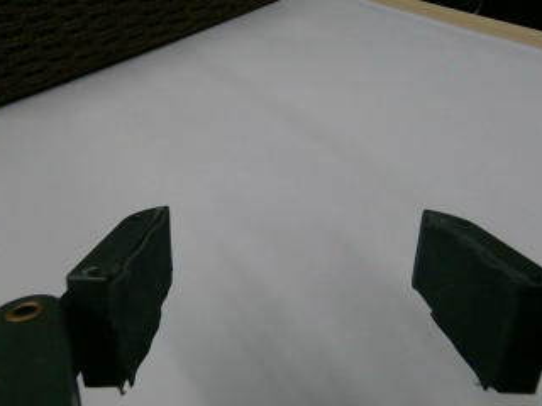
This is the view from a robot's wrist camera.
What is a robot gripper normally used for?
It is used for grasping, holding and moving objects.
From where this photo was taken, how far away is the surface at (180, 95), in inches? No need to be exact. Digits only.
13
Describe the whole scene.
Two dark gripper fingers reach in from the lower left and lower right, with an empty gap between them. Below them is a plain, pale surface with faint shadows on it. A dark, woven-looking texture fills the upper left corner, and a light wood-coloured strip runs along the upper right.
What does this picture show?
It shows an open gripper with two dark fingers over a bare, whitish surface, with a dark woven-looking edge in the upper left corner.
